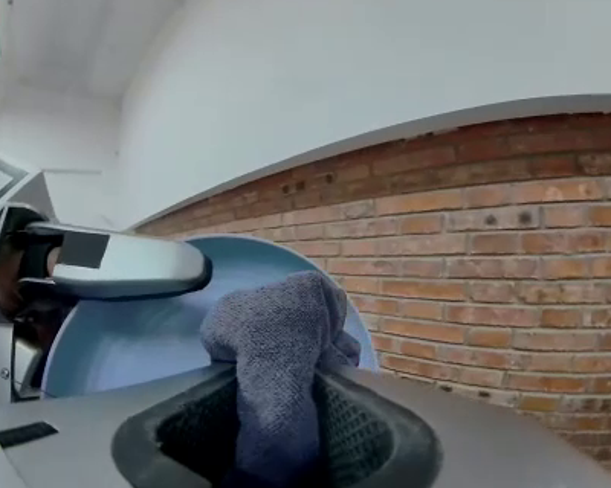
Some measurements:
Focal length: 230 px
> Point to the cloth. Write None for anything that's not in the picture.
(277, 365)
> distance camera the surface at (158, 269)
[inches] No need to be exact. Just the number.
4
